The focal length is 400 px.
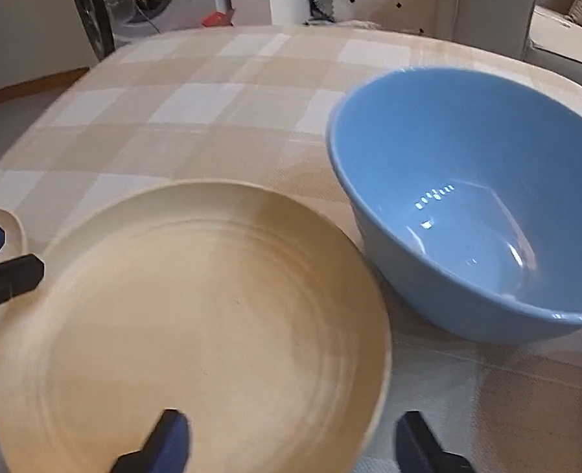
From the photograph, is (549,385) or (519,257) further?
(519,257)

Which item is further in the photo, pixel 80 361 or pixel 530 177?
pixel 530 177

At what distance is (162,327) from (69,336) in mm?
59

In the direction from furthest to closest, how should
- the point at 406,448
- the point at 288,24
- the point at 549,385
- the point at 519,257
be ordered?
the point at 288,24, the point at 519,257, the point at 549,385, the point at 406,448

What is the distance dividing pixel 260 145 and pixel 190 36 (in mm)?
323

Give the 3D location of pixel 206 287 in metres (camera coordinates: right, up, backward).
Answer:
(-0.046, -0.027, -0.213)

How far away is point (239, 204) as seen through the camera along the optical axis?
0.230 m

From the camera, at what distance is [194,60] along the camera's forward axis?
442mm

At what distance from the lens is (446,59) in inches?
16.17

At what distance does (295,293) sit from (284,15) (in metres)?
1.327

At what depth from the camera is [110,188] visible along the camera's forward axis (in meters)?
0.292

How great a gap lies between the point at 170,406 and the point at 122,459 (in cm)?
9.9

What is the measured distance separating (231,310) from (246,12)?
1.218 m

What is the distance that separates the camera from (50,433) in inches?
6.06

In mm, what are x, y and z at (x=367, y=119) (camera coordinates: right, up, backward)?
(38, 60, -193)

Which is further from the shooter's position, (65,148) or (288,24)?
(288,24)

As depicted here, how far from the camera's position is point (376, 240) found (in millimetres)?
141

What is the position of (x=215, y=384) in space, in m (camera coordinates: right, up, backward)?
(-0.036, -0.069, -0.177)

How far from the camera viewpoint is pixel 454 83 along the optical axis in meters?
0.208

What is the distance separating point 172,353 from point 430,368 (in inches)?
5.13

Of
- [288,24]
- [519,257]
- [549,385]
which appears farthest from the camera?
[288,24]

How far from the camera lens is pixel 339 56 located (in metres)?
0.415

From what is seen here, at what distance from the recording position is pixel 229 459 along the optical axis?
0.151m
